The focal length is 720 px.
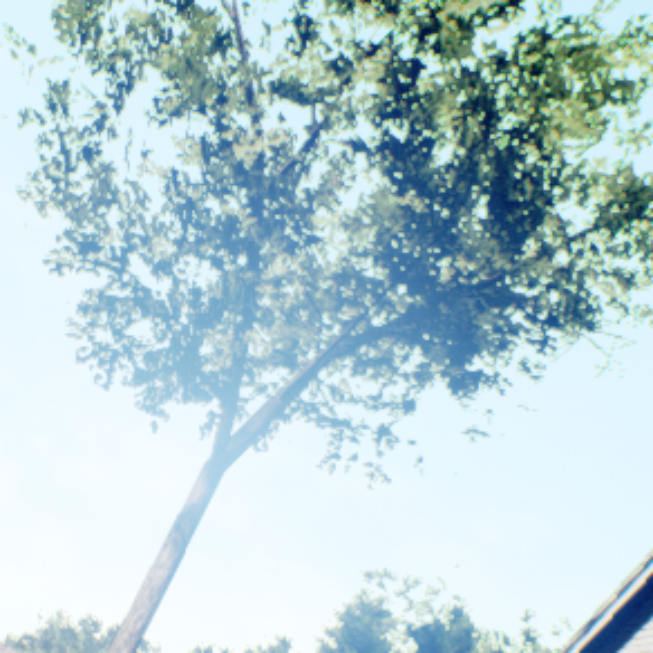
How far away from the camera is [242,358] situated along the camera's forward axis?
17.4 metres

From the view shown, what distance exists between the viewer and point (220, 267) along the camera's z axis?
15.8 meters

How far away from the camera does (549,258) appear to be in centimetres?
1773

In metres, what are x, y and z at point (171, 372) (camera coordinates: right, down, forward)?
(-4.12, 1.24, 18.40)

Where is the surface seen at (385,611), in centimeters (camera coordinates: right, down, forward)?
(296, 1480, 3637)

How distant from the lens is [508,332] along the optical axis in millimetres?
22820

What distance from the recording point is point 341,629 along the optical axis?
35.4 m

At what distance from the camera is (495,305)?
20.5 m

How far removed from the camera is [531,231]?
19.3m

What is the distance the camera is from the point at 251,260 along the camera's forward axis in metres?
17.8

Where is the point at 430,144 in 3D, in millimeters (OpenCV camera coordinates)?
(1917, -3596, 16701)
